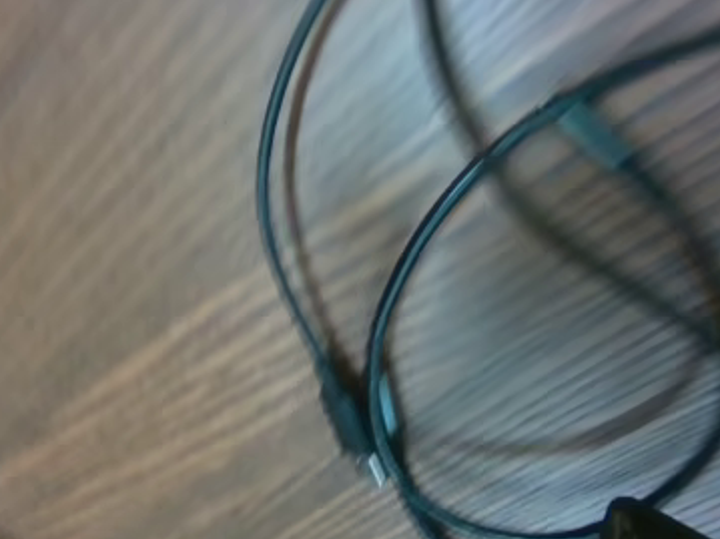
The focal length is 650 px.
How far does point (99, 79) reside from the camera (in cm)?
22.4

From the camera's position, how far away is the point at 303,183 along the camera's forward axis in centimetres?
21.7

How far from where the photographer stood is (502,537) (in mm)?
231

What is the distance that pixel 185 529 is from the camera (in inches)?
10.33

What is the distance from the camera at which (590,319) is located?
0.680 ft

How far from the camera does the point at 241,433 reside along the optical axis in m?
0.245

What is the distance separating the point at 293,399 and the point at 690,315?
5.12 inches

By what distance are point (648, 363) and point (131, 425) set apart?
0.190 meters

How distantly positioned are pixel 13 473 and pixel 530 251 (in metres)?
0.243

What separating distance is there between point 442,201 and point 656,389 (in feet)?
0.285

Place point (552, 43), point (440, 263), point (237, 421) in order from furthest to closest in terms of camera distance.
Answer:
point (237, 421)
point (440, 263)
point (552, 43)

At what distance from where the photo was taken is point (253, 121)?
8.49 inches

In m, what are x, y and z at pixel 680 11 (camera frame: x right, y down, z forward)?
(0.084, -0.068, 0.184)

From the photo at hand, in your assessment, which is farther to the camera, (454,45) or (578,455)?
(578,455)

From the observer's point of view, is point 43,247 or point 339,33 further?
point 43,247

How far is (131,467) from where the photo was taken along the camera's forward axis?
0.261 meters

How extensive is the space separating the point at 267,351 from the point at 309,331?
0.018 metres

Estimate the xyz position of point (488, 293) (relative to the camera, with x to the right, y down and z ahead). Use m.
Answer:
(0.040, 0.008, 0.212)

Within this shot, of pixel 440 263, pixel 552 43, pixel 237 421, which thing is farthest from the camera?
pixel 237 421

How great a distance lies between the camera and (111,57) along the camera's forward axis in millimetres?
221

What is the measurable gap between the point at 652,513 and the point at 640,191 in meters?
0.127

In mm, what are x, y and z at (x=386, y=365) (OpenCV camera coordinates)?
(8, 33, 225)
